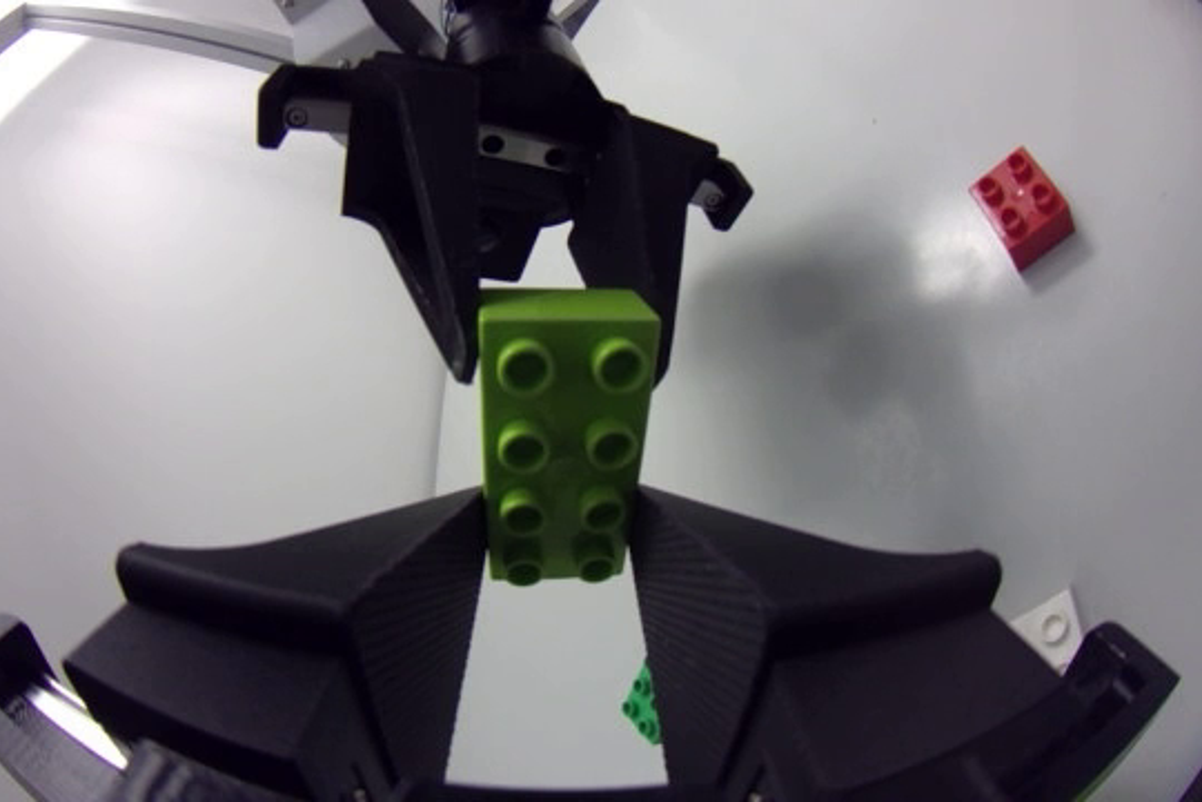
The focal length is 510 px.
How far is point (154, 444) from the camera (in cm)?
50.9
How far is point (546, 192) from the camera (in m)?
0.167
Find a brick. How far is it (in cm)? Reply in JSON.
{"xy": [568, 448], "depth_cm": 9.7}
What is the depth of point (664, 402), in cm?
29.7
